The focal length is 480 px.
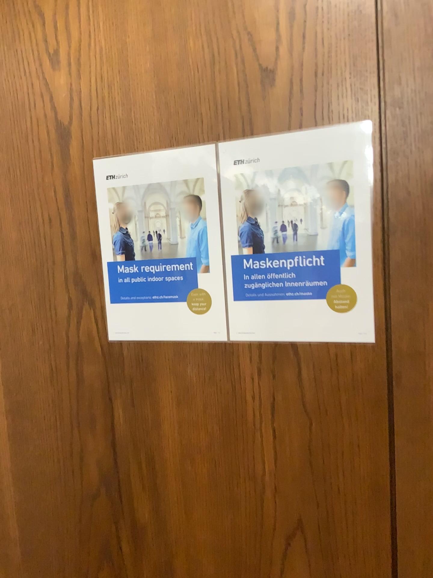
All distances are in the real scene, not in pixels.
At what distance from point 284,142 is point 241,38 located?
16cm

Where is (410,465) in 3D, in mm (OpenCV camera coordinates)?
(270, 253, 667)

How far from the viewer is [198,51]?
0.70m

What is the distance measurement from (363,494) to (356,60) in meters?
0.60

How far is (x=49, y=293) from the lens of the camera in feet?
2.76

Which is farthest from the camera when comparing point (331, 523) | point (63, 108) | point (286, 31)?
point (63, 108)

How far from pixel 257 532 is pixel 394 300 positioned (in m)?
0.42

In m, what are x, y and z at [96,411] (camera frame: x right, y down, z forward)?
(-0.20, 0.22, 0.83)

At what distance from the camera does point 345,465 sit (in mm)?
700

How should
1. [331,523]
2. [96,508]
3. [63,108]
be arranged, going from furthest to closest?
[96,508]
[63,108]
[331,523]

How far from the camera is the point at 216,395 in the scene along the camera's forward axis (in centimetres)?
75

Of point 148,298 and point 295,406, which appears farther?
point 148,298

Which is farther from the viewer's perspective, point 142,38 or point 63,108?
point 63,108

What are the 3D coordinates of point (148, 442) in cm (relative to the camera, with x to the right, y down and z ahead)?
(-11, 27, 81)

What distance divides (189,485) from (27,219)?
1.74 ft

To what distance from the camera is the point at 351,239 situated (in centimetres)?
66

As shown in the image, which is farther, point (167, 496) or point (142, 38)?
point (167, 496)

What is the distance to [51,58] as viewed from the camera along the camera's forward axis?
31.0 inches

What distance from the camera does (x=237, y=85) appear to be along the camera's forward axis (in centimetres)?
69

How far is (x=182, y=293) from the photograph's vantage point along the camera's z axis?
2.48 ft

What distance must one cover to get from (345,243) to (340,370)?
7.1 inches

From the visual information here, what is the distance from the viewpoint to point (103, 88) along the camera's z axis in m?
0.76

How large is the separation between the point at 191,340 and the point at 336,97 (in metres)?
0.41
